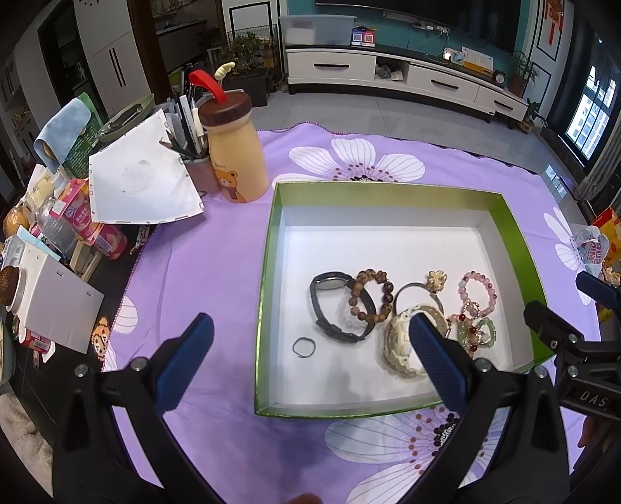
Not the pixel distance, the real one: how far is the point at (250, 258) from the cream watch at (400, 341)? (in m) Answer in JSON.
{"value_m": 0.182}

What's the depth to the cream watch at (400, 341)? (in m) Answer in JSON.
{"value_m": 0.175}

camera to the point at (259, 191) distance pls
(in m) Answer in JSON.
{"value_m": 0.313}

How far off is the bottle at (235, 155) from whoever took this picture? (in m) Answer in JSON.
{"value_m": 0.257}

Depth estimate for the point at (168, 88), please. (in m) Answer in JSON.
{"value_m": 1.793}

For this photo, is the point at (259, 193) or the point at (390, 185) closer to the camera? Answer in JSON.
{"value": "point at (390, 185)"}

